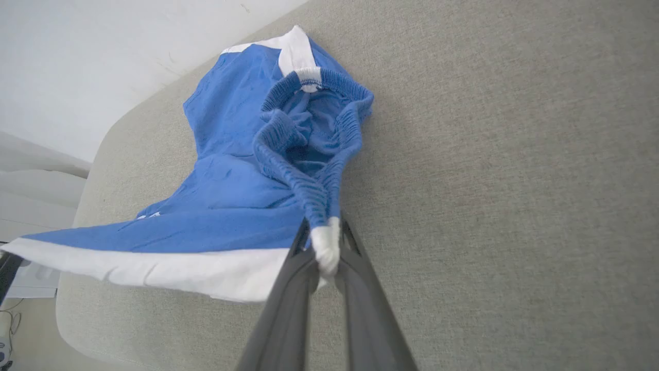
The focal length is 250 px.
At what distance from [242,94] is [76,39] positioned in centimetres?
52.2

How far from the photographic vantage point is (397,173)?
0.194 meters

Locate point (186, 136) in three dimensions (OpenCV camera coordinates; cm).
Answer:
(-19.7, -6.9, 35.4)

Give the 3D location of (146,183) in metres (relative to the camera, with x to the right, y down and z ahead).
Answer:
(-0.260, -0.003, 0.364)

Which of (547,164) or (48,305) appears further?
(48,305)

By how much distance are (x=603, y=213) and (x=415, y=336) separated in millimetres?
131

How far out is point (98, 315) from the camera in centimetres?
35.6

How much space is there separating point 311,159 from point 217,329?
0.615 ft

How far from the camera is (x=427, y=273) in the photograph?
17.0 cm

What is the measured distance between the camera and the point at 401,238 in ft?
0.596

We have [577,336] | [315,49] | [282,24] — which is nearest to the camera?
[577,336]

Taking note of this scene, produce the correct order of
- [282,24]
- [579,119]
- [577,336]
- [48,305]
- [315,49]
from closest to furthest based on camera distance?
[577,336] → [579,119] → [315,49] → [282,24] → [48,305]

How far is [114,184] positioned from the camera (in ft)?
1.412

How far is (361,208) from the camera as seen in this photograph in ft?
0.656

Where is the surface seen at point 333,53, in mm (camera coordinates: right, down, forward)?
(8, -144, 275)

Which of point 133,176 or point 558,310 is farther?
point 133,176

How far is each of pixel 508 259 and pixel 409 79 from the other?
0.156 meters

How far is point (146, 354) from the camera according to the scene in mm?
284

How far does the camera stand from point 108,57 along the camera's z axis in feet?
1.847

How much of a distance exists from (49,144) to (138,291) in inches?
39.84

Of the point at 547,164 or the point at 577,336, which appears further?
the point at 547,164

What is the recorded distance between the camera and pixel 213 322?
244mm

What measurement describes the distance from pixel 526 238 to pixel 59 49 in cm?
87.7
